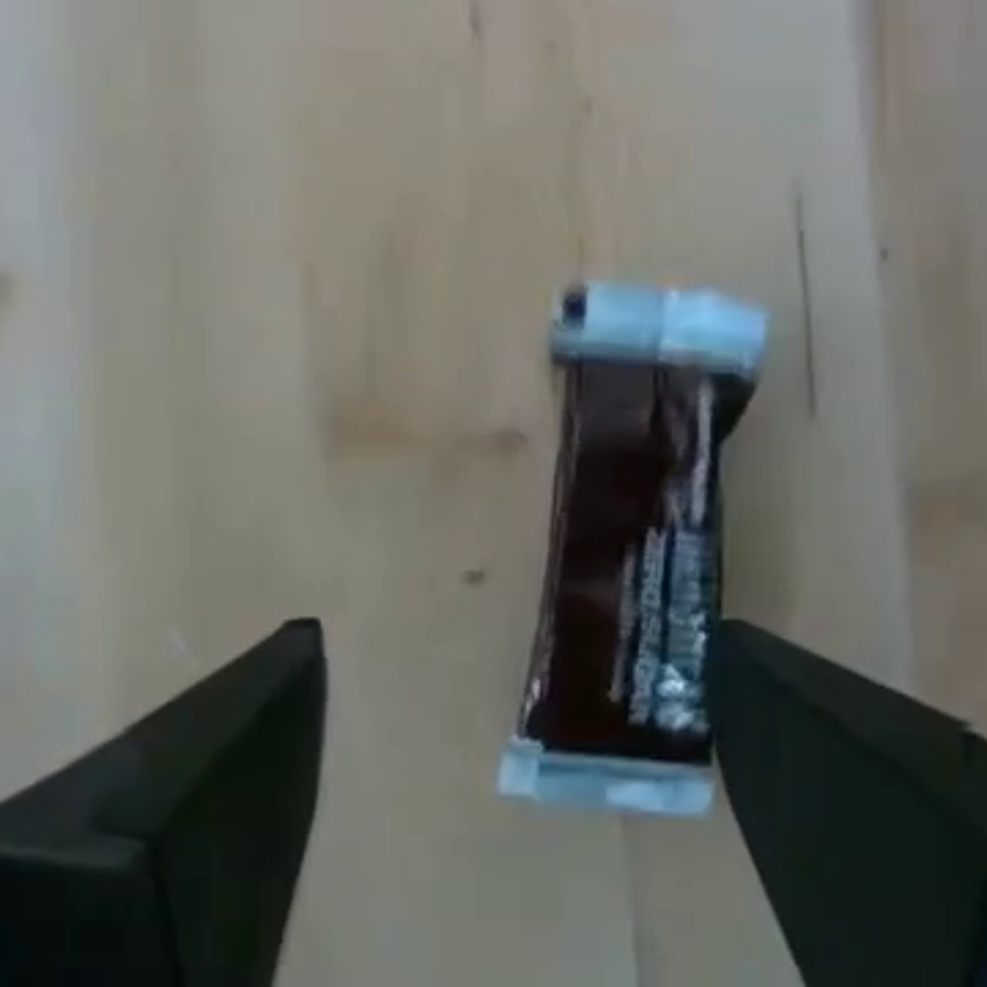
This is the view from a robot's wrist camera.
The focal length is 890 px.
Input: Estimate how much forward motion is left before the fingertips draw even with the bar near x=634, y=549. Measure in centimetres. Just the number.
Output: 1.5
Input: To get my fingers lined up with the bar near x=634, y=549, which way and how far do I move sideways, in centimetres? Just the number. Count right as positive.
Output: 1.7
